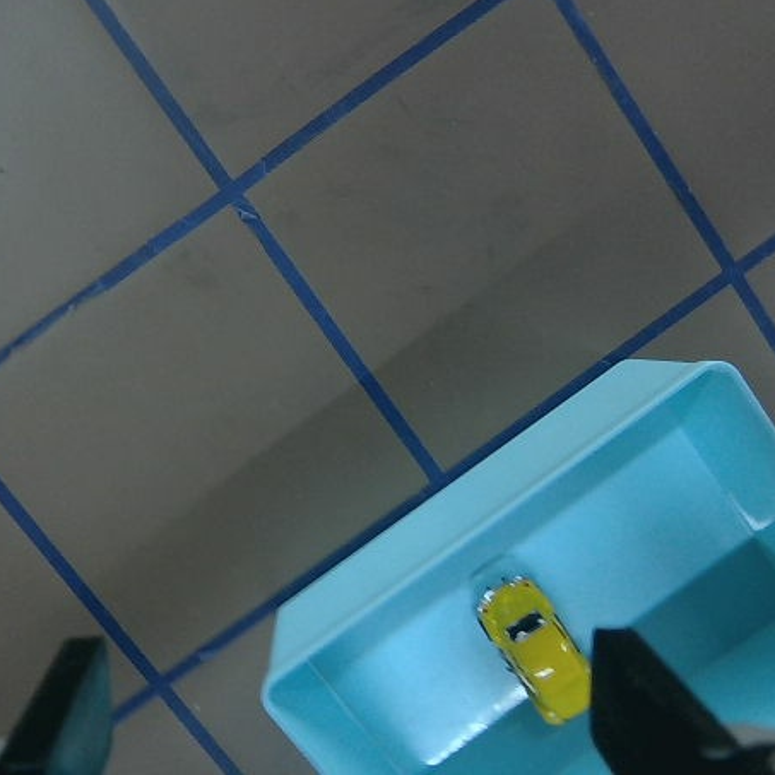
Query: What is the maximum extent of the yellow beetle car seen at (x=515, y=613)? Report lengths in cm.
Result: approx. 10.0 cm
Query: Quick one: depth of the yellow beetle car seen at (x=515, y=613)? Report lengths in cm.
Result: approx. 51.8 cm
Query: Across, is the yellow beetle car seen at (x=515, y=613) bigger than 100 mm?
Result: no
